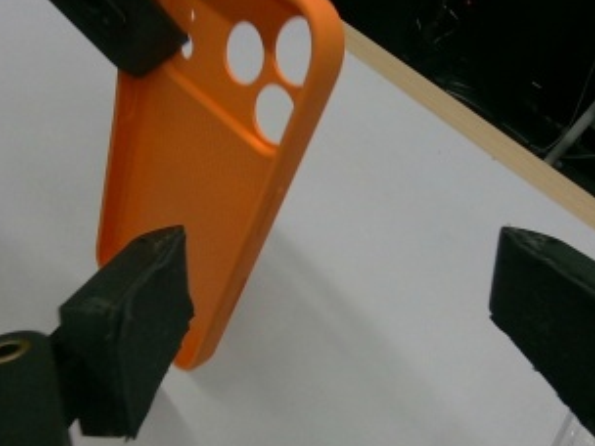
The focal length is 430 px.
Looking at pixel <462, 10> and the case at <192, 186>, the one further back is pixel <462, 10>.
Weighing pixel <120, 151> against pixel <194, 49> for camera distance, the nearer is pixel <194, 49>.
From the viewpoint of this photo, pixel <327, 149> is 14.1 in away.
